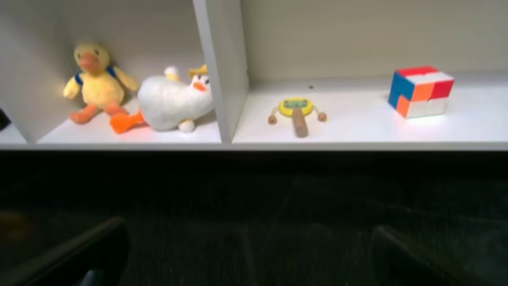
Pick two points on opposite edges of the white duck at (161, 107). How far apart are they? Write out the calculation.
Real size ≈ 7.6 cm
Edge pixels: (160, 75), (162, 130)
Size in the image = sqrt((162 - 160)^2 + (130 - 75)^2) = 55 px
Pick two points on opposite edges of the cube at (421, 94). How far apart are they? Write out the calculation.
Real size ≈ 6.7 cm
Edge pixels: (421, 67), (421, 116)
Size in the image = 116 - 67 = 49 px
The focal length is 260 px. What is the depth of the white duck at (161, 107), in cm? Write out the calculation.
Depth = focal length * real size / size in the image = 260 * 7.6 / 55 = 35.9 cm
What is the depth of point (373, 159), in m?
0.410
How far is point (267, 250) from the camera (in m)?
0.308
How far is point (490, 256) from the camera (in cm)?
27.6
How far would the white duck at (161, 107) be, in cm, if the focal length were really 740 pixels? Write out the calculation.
Depth = focal length * real size / size in the image = 740 * 7.6 / 55 = 102.3 cm
